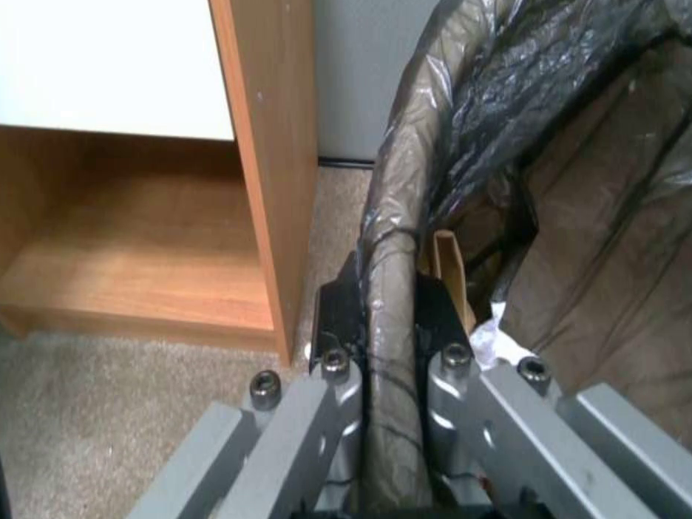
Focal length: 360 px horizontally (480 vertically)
**At what distance from the camera does the surface at (339, 371) appear? Reply in plain English.**
The distance between the lens and the surface at (339, 371) is 0.097 meters.

**I need the actual distance from the surface at (384, 30) to the surface at (252, 80), not the on-screen one. Reply in plain English.**
Between the surface at (384, 30) and the surface at (252, 80), the distance is 0.281 meters.

**Estimate depth: the surface at (545, 414). Reply in plain English.**
The camera depth at the surface at (545, 414) is 0.075 meters.

